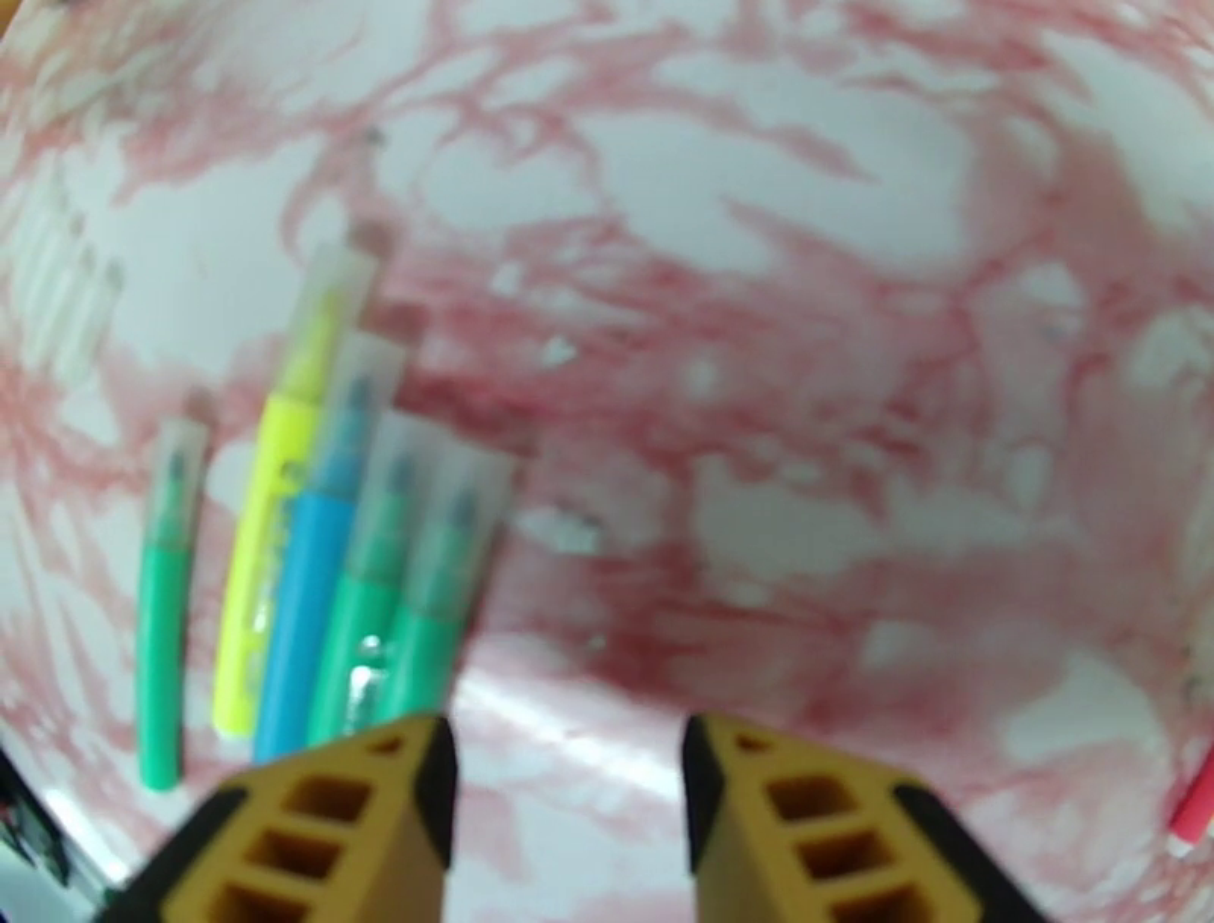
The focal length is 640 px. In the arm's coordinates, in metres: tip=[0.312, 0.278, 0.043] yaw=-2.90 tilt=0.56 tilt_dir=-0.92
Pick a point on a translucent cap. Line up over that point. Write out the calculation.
Translucent cap: pixel (342, 290)
Spot straight below the gripper: (629, 678)
Gap right in the picture ~ -0.063 m
Gap up in the picture ~ 0.083 m
Picture right, in the arm's axes = (cos(yaw), sin(yaw)) = (cos(-2.90), sin(-2.90)) = (-0.971, -0.239)
Picture up, in the arm's axes = (-sin(yaw), cos(yaw)) = (0.239, -0.971)
Move = gap right * picture right + gap up * picture up = -0.063 * (-0.971, -0.239) + 0.083 * (0.239, -0.971) = (0.081, -0.066) m
Target = tip + move = (0.312, 0.278) + (0.081, -0.066) = (0.393, 0.212) m
Distance to move = sqrt(0.081**2 + (-0.066)**2) = 0.104 m
Lined up already (within 0.02 m)? 0.104 >= 0.02, so no
